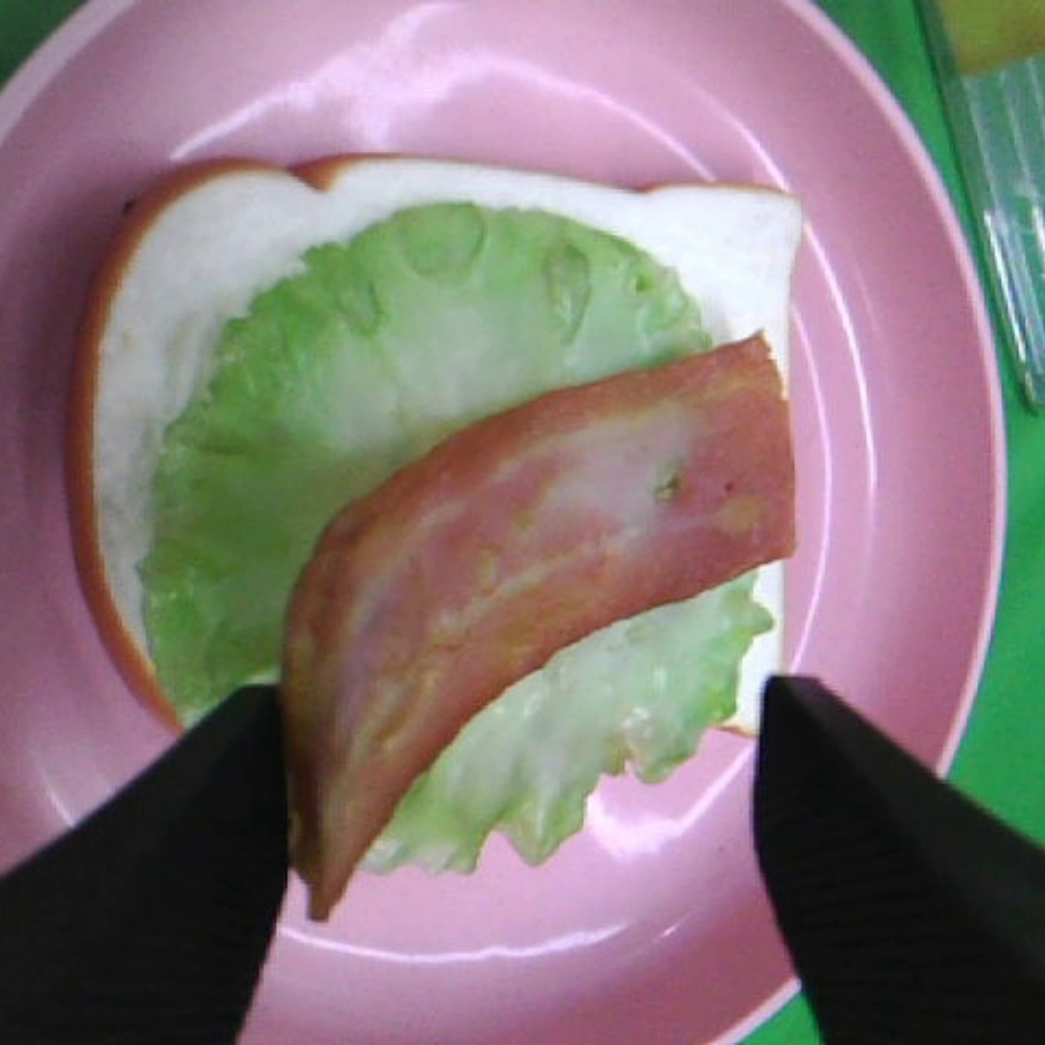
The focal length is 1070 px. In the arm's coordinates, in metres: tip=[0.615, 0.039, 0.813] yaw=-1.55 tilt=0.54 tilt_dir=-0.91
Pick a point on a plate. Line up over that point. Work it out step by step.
Plate: at (638, 937)
Spot straight below the gripper: (454, 715)
Offset right in the picture: about 0.062 m
Offset up in the picture: about -0.064 m
Picture right, in the arm's axes = (cos(yaw), sin(yaw)) = (cos(-1.55), sin(-1.55)) = (0.021, -1.000)
Picture up, in the arm's axes = (-sin(yaw), cos(yaw)) = (1.000, 0.021)
Move = offset right * picture right + offset up * picture up = 0.062 * (0.021, -1.000) + (-0.064) * (1.000, 0.021) = (-0.063, -0.063) m
Goal = tip + move = (0.615, 0.039) + (-0.063, -0.063) = (0.552, -0.024) m
Length of the move = sqrt((-0.063)^2 + (-0.063)^2) = 0.089 m
Lined up to begin with (within 0.02 m)? 0.089 >= 0.02, so no
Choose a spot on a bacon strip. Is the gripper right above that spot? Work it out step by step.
Bacon strip: at (599, 501)
Spot straight below the gripper: (454, 715)
Offset right in the picture: about 0.038 m
Offset up in the picture: about 0.024 m
Picture right, in the arm's axes = (cos(yaw), sin(yaw)) = (cos(-1.55), sin(-1.55)) = (0.021, -1.000)
Picture up, in the arm's axes = (-sin(yaw), cos(yaw)) = (1.000, 0.021)
Move = offset right * picture right + offset up * picture up = 0.038 * (0.021, -1.000) + 0.024 * (1.000, 0.021) = (0.025, -0.037) m
Goal = tip + move = (0.615, 0.039) + (0.025, -0.037) = (0.640, 0.002) m
Length of the move = sqrt(0.025^2 + (-0.037)^2) = 0.045 m
Lined up (within 0.02 m)? 0.045 >= 0.02, so no
